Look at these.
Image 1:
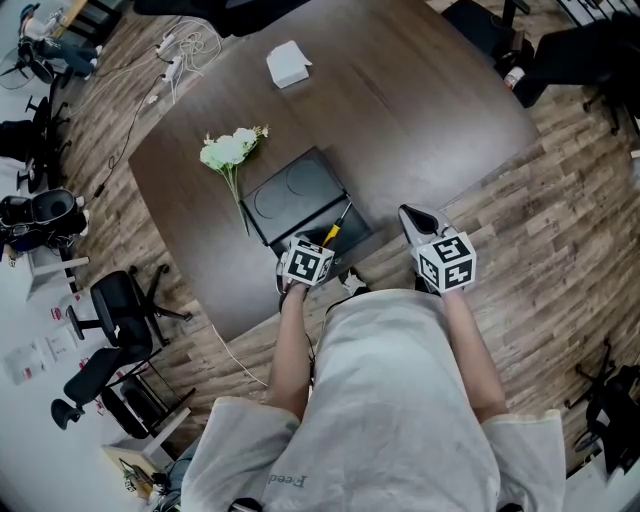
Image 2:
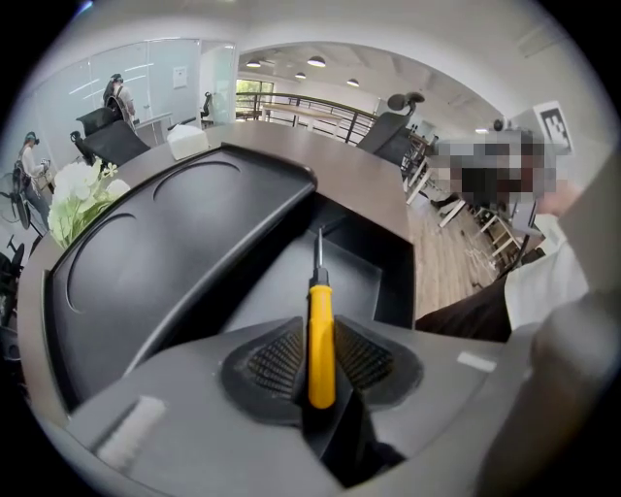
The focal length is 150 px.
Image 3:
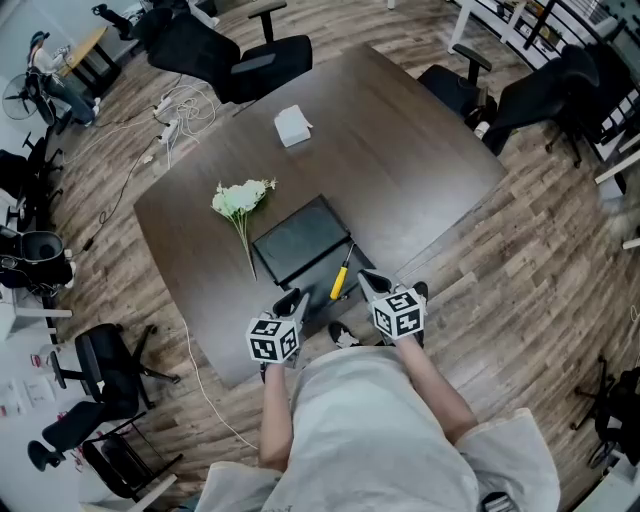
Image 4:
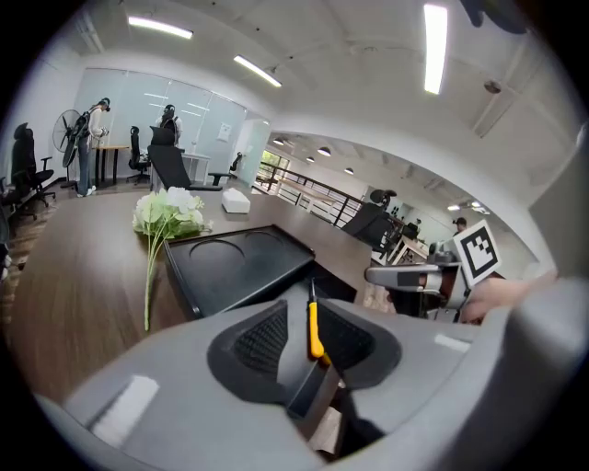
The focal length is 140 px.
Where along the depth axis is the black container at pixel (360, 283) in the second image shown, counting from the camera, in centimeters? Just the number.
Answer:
15
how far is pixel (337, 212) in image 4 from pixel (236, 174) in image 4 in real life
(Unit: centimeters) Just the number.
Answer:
385
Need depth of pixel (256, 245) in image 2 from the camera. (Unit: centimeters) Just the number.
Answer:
9
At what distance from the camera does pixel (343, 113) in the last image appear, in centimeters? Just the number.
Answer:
243
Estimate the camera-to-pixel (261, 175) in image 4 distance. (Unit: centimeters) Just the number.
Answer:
474
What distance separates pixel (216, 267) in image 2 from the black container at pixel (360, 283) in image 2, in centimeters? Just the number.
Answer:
14
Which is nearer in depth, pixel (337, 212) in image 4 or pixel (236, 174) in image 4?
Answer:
pixel (337, 212) in image 4
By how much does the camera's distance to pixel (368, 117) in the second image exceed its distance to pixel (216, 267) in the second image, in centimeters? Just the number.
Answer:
216
